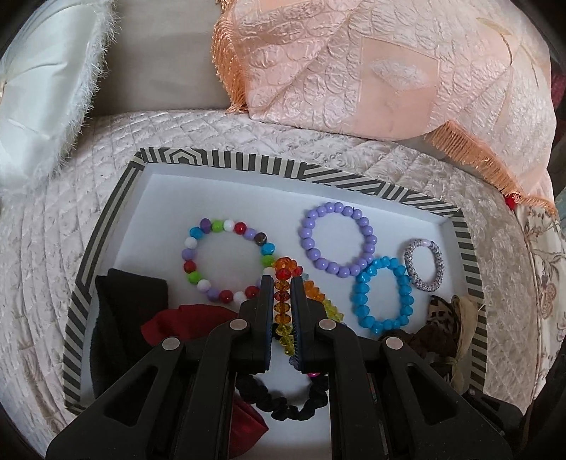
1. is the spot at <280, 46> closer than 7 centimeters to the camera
No
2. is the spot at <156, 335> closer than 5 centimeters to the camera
No
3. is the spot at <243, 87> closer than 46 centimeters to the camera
Yes
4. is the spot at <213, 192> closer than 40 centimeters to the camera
Yes
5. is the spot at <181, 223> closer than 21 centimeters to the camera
Yes
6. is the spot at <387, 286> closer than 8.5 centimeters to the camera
No
